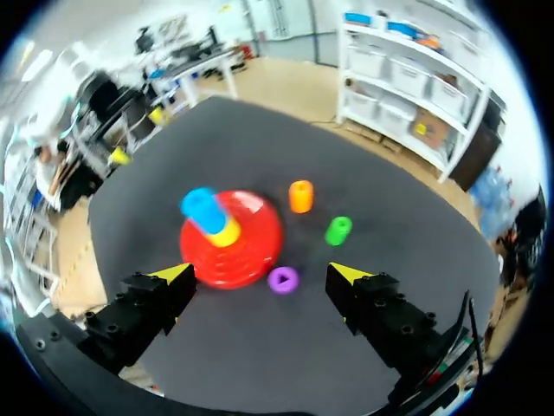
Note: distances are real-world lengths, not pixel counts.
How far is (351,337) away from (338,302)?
0.630ft

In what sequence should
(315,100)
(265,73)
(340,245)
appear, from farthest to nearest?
1. (265,73)
2. (315,100)
3. (340,245)

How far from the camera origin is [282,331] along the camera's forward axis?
0.214 meters

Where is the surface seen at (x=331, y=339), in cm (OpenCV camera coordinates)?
(9.1, 19.5, 19.5)

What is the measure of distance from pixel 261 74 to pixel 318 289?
125.04 inches

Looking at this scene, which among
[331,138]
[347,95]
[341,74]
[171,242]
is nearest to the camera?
[171,242]

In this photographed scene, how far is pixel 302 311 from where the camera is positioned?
22.6 cm

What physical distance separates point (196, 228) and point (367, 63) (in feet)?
4.712

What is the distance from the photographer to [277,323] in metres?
0.222

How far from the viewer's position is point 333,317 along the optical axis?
0.213 m

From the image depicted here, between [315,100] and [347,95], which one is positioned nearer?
[347,95]

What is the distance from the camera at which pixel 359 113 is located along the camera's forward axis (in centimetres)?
129.6

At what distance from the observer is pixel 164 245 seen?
12.41 inches

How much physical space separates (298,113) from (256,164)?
156.4 cm

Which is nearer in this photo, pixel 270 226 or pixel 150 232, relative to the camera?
pixel 270 226

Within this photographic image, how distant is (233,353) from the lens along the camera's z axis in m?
0.202

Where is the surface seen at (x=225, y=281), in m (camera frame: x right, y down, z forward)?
(-0.060, 0.115, 0.245)

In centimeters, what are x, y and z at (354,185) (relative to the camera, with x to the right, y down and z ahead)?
(16.7, -3.3, 32.1)

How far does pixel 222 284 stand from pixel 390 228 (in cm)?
29.0

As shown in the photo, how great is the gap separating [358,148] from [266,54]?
169.35 inches

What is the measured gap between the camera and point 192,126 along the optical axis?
52.3 centimetres

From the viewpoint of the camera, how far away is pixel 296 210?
1.006ft

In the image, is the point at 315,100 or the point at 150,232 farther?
the point at 315,100
